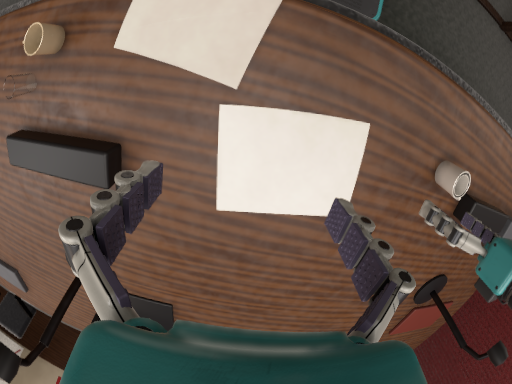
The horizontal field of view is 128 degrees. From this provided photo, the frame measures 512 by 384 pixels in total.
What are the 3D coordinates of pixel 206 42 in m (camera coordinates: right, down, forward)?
(-0.104, -0.315, 0.403)

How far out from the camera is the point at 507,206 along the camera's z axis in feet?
2.171

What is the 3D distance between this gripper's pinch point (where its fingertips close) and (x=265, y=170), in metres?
0.401

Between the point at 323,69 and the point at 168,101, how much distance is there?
35.4 centimetres

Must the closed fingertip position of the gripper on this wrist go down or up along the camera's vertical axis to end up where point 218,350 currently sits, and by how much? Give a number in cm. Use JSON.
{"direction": "down", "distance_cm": 2.9}

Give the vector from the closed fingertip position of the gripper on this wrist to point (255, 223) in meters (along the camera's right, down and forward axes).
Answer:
(0.003, 0.084, 0.473)

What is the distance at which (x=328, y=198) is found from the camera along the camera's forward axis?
0.588 metres

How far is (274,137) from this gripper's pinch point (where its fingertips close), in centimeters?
38.4

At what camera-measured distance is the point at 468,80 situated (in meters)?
1.062

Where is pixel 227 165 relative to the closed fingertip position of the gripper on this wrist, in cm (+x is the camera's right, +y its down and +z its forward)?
(-6.3, -6.5, 38.8)

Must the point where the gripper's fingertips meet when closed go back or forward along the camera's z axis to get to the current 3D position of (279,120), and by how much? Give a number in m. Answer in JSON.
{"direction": "forward", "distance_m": 0.341}

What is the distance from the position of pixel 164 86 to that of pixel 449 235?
573mm

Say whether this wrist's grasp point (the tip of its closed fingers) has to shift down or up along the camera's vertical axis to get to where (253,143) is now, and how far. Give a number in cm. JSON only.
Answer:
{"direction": "up", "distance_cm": 11.3}

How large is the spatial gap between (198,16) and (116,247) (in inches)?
19.37

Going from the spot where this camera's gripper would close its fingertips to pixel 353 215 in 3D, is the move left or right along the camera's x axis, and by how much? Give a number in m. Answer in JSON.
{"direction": "right", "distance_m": 0.065}

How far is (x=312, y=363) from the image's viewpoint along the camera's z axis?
3.6 cm

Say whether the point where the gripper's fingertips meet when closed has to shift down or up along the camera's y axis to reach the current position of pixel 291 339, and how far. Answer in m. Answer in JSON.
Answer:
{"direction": "down", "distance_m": 0.033}

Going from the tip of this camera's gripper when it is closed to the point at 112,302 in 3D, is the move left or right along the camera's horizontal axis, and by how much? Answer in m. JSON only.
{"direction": "left", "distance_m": 0.037}

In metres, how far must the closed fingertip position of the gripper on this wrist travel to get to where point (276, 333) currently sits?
0.108

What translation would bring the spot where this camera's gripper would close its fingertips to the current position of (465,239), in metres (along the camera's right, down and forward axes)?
(0.243, 0.052, 0.029)
